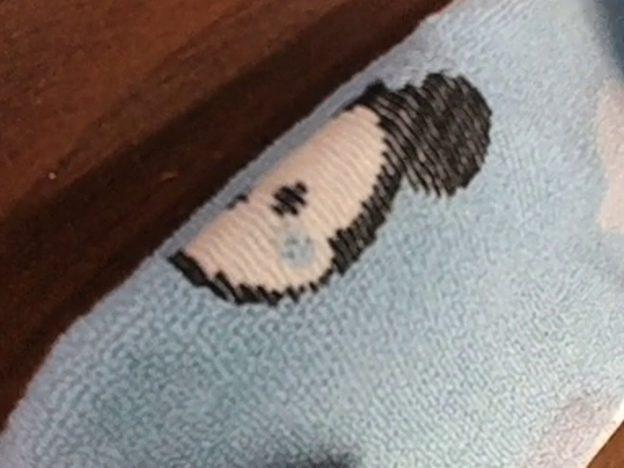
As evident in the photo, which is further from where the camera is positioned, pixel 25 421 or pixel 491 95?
pixel 491 95

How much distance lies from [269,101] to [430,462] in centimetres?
7.7

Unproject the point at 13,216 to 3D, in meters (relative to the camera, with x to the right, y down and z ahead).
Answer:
(-0.049, -0.003, 0.081)

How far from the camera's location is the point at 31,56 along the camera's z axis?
0.263 ft

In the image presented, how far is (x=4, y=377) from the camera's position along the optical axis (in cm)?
8.2

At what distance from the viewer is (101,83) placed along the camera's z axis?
0.086m

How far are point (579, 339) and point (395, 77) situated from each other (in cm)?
8.1

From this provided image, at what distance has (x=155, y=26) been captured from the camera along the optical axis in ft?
0.292

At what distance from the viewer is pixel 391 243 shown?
8.8cm

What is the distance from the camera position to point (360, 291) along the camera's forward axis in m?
0.086

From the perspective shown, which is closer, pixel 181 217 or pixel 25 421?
pixel 25 421

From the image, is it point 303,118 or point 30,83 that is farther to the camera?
point 303,118

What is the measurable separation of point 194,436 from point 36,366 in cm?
3.1

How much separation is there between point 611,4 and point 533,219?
2.47 inches

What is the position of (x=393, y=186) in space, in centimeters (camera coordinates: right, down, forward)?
(1.3, -0.7, 8.6)

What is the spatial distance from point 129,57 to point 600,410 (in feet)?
0.463

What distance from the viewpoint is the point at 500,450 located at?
11.3 centimetres

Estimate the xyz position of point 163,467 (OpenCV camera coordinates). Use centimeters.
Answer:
(-2.2, 3.5, 7.5)

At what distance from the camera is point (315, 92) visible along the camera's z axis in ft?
0.341

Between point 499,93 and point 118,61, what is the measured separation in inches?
2.82

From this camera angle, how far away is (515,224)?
4.19 inches
